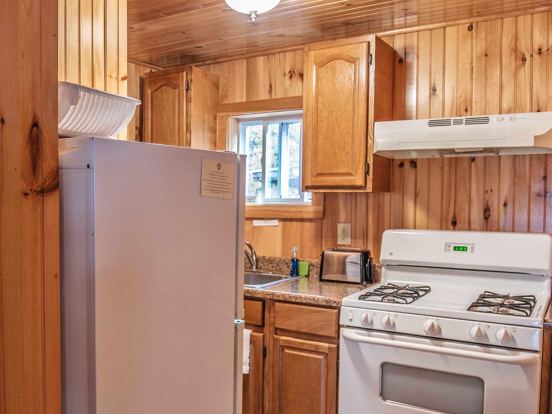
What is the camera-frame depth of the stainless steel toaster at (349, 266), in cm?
318.6
